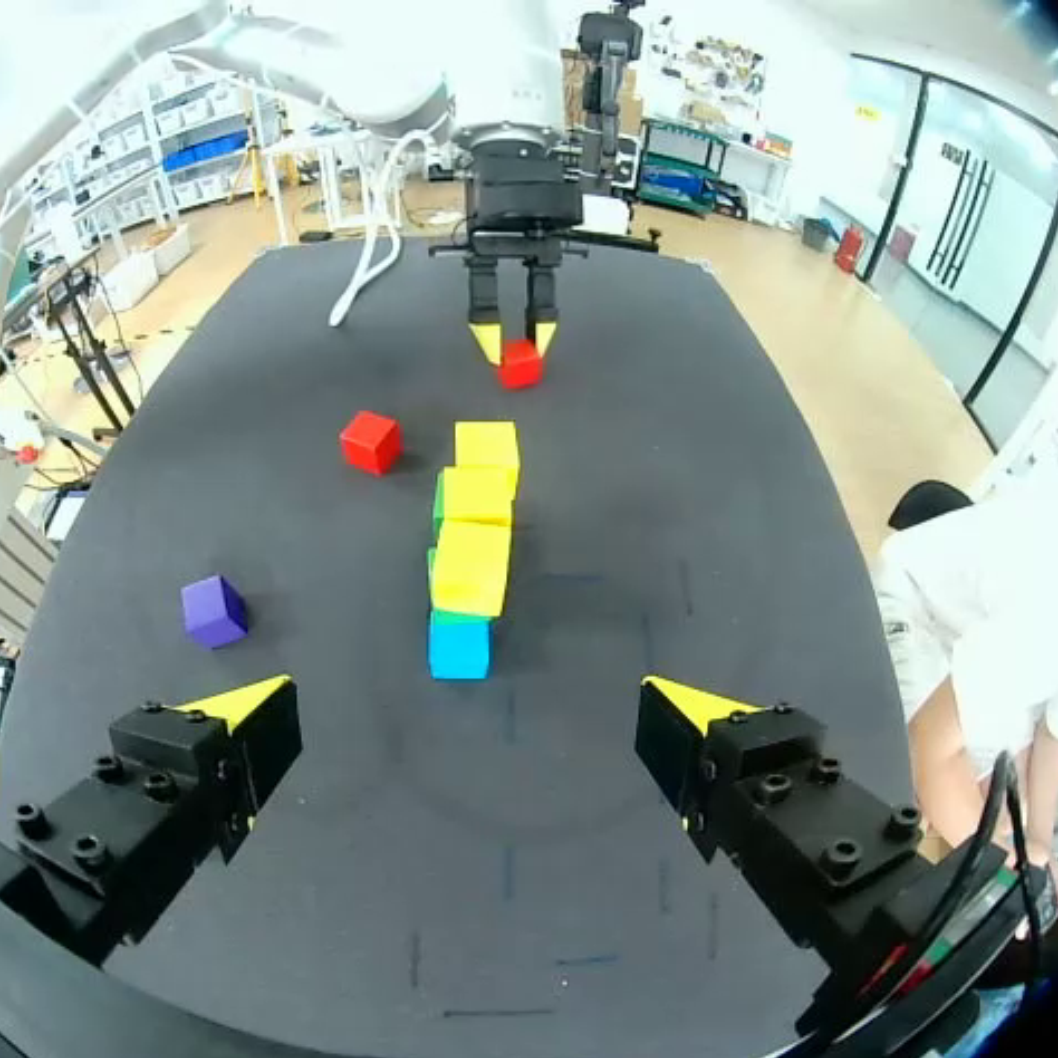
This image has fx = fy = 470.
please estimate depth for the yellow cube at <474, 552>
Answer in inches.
7.7
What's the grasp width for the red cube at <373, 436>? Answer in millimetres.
42
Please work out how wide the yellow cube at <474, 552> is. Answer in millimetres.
28
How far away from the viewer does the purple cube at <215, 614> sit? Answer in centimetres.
23.3
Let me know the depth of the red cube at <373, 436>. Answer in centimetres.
31.6
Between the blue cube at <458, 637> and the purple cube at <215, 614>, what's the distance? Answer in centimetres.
14.0
